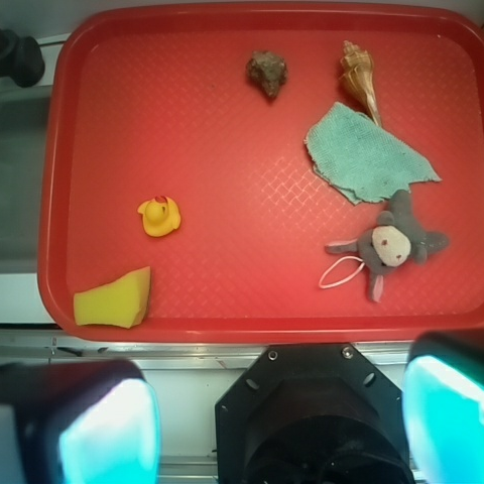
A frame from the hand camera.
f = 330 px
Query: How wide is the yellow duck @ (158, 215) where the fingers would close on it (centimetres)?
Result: The estimated width of the yellow duck @ (158, 215) is 3.3 centimetres.
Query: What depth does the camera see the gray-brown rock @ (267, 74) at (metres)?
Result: The gray-brown rock @ (267, 74) is at a depth of 0.277 metres.
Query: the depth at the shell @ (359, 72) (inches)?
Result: The range from the camera to the shell @ (359, 72) is 10.9 inches.
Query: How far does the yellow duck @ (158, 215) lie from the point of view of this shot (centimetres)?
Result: Looking through the camera, the yellow duck @ (158, 215) is about 27.7 centimetres away.
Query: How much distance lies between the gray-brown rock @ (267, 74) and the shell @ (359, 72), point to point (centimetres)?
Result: Measured point to point, the gray-brown rock @ (267, 74) and the shell @ (359, 72) are 7.8 centimetres apart.
